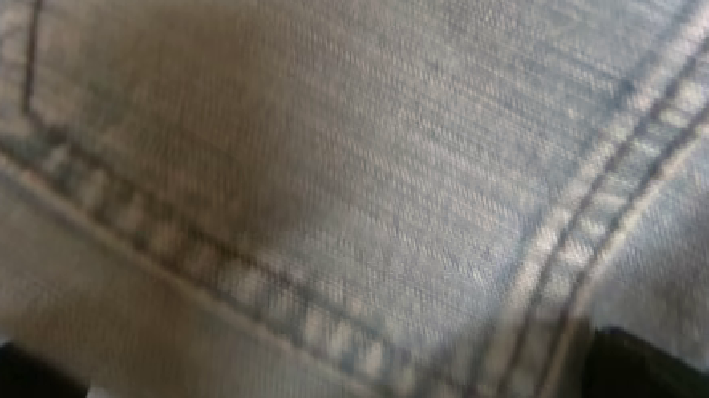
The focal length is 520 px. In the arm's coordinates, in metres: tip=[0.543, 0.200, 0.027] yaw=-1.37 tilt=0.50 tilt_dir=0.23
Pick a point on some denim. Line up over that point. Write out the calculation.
Denim: pixel (297, 135)
Going straight down, the gripper lands at: (338, 346)
Gap right in the image ≈ -0.007 m
Gap up in the image ≈ 0.038 m
Image right, in the arm's axes = (cos(yaw), sin(yaw)) = (cos(-1.37), sin(-1.37)) = (0.199, -0.980)
Image up, in the arm's axes = (-sin(yaw), cos(yaw)) = (0.980, 0.199)
Move = gap right × image right + gap up × image up = -0.007 × (0.199, -0.980) + 0.038 × (0.980, 0.199) = (0.036, 0.014) m
Goal = tip + move = (0.543, 0.200) + (0.036, 0.014) = (0.579, 0.214) m
Length of the move = √(0.036² + 0.014²) = 0.039 m
Lined up before moving (within 0.02 m)? 0.039 ≥ 0.02, so no
